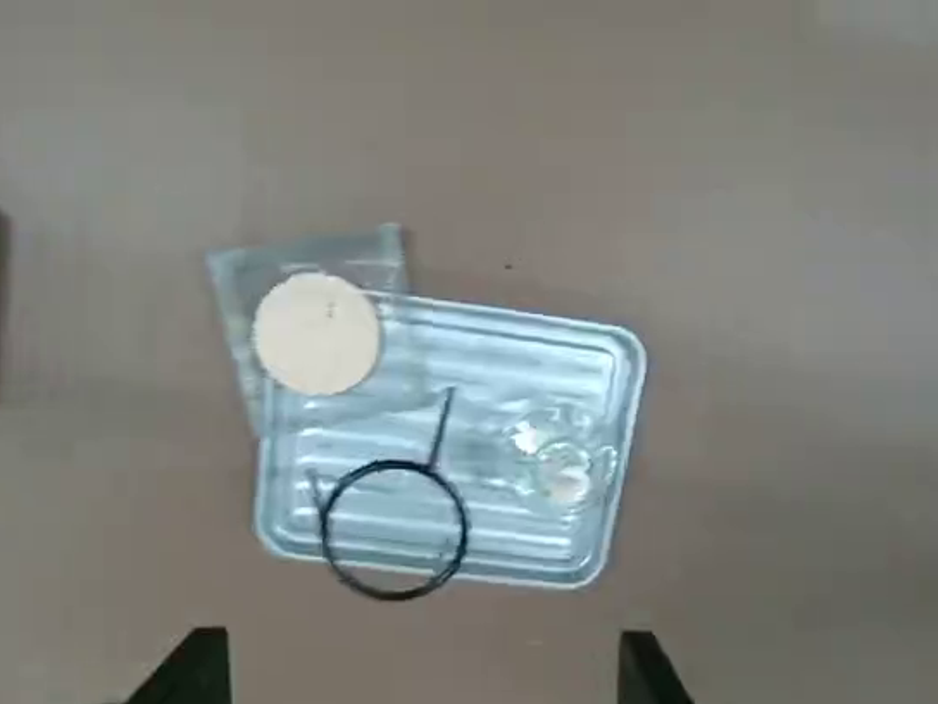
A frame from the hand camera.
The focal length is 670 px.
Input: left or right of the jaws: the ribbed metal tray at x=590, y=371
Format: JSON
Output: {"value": "right"}
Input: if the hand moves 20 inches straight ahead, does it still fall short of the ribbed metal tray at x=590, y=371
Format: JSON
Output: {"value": false}
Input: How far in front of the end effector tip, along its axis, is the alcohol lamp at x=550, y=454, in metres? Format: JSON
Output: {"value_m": 0.336}
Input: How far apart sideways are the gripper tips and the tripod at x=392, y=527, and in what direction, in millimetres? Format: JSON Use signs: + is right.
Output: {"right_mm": -50}
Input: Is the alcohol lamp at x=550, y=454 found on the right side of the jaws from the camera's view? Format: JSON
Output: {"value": true}
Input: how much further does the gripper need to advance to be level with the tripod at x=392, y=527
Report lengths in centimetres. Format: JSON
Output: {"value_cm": 33.3}
